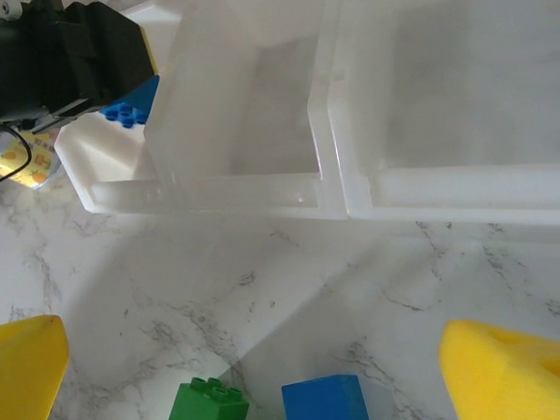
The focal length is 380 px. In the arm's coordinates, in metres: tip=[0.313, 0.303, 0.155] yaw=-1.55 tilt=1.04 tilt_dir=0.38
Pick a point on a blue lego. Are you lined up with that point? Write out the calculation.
Blue lego: at (333, 398)
Where the gripper would land if it went straight down: (390, 372)
Offset right in the picture ≈ -0.021 m
Offset up in the picture ≈ -0.012 m
Picture right, in the arm's axes = (cos(yaw), sin(yaw)) = (cos(-1.55), sin(-1.55)) = (0.021, -1.000)
Picture up, in the arm's axes = (-sin(yaw), cos(yaw)) = (1.000, 0.021)
Move = offset right × picture right + offset up × picture up = -0.021 × (0.021, -1.000) + (-0.012) × (1.000, 0.021) = (-0.012, 0.021) m
Goal = tip + move = (0.313, 0.303) + (-0.012, 0.021) = (0.301, 0.324) m
Length of the move = √((-0.012)² + 0.021²) = 0.024 m
Lined up (within 0.02 m)? 0.024 ≥ 0.02, so no
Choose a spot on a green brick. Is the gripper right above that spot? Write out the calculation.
Green brick: at (203, 400)
Where the gripper would land if it went straight down: (390, 372)
Offset right in the picture ≈ -0.097 m
Offset up in the picture ≈ -0.013 m
Picture right, in the arm's axes = (cos(yaw), sin(yaw)) = (cos(-1.55), sin(-1.55)) = (0.021, -1.000)
Picture up, in the arm's axes = (-sin(yaw), cos(yaw)) = (1.000, 0.021)
Move = offset right × picture right + offset up × picture up = -0.097 × (0.021, -1.000) + (-0.013) × (1.000, 0.021) = (-0.015, 0.097) m
Goal = tip + move = (0.313, 0.303) + (-0.015, 0.097) = (0.298, 0.400) m
Length of the move = √((-0.015)² + 0.097²) = 0.098 m
Lined up (within 0.02 m)? 0.098 ≥ 0.02, so no
